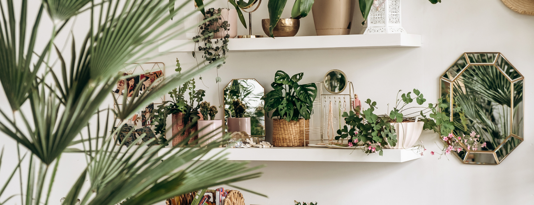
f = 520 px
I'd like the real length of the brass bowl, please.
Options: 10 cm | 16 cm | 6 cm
16 cm
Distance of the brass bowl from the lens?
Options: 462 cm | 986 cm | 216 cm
216 cm
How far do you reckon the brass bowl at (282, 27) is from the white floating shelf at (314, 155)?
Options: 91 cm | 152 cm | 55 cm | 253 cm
55 cm
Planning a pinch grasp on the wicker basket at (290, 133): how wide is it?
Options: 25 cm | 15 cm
15 cm
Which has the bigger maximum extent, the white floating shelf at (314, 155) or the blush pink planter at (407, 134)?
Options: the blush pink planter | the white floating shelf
the white floating shelf
